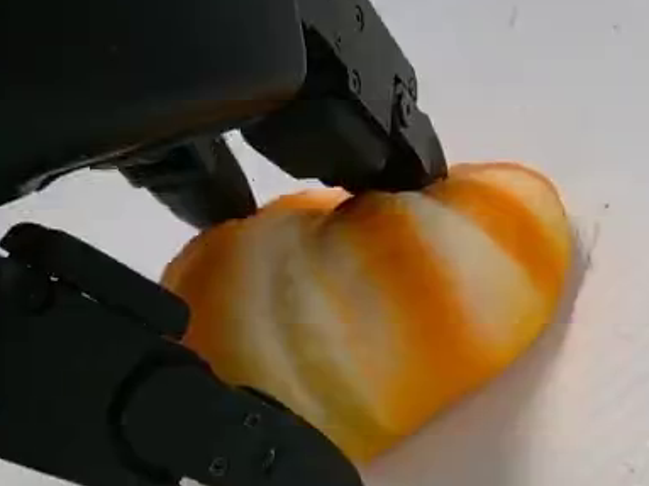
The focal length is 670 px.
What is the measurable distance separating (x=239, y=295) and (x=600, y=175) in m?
0.115

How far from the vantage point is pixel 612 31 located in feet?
0.833

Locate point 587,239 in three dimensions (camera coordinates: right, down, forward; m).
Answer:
(0.068, -0.001, 0.174)

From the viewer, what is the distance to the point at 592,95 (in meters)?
0.227

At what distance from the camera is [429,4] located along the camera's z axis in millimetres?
367

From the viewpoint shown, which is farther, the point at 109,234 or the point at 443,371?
the point at 109,234

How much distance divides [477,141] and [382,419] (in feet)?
0.429

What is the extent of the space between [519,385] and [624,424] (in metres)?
0.025

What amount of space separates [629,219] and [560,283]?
0.031 m

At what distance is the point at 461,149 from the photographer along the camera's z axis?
9.49 inches

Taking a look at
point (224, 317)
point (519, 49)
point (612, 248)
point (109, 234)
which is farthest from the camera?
point (109, 234)

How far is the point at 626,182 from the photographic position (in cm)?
18.6

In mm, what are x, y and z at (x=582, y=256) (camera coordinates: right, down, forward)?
(66, 4, 171)

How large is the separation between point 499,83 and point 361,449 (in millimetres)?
173

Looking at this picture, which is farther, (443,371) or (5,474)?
(5,474)

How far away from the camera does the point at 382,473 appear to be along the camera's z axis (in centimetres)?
14.8

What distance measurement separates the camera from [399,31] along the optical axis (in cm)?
35.9

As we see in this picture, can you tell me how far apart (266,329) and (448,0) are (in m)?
0.276

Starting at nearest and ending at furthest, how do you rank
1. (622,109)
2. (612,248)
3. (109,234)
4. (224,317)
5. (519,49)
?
(224,317) → (612,248) → (622,109) → (519,49) → (109,234)

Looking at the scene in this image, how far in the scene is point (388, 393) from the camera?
141 mm

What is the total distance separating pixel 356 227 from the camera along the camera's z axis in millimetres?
147

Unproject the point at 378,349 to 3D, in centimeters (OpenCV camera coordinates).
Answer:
(1.1, 2.3, 14.1)

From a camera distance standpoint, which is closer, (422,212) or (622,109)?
(422,212)
